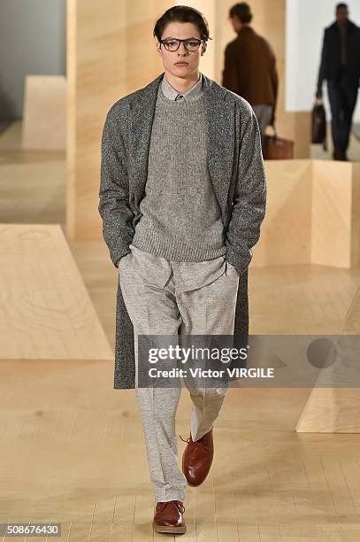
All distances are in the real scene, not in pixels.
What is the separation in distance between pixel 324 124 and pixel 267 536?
23.3 ft

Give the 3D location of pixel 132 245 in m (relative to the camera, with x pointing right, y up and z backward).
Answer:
(-0.15, 0.08, -5.21)

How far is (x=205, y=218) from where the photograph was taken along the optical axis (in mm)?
5136

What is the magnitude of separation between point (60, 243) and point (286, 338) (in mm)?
1466

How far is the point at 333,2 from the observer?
466 inches

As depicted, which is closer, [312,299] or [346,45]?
[312,299]

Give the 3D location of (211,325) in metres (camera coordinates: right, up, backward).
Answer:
(0.10, -0.17, -5.24)

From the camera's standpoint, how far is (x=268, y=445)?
6.51 meters

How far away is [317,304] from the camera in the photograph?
9.98 m

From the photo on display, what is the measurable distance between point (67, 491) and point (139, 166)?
1287 mm

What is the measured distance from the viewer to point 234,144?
16.7 ft

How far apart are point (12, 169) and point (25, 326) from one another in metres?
10.9

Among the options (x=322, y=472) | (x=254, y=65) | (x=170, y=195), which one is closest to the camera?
(x=170, y=195)

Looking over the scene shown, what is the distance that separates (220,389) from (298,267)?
6406mm

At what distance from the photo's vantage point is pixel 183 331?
5294 mm

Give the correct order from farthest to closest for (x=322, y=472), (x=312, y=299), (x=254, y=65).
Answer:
(x=254, y=65)
(x=312, y=299)
(x=322, y=472)

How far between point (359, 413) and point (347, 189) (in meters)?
5.06

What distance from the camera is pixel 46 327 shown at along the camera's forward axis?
8.16 m

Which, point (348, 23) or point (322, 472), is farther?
point (348, 23)

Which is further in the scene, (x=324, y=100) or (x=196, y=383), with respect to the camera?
(x=324, y=100)

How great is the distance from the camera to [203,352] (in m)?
5.27

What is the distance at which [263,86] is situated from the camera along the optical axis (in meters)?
12.2

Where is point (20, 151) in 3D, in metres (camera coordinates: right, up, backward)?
(-2.03, 1.52, -21.86)
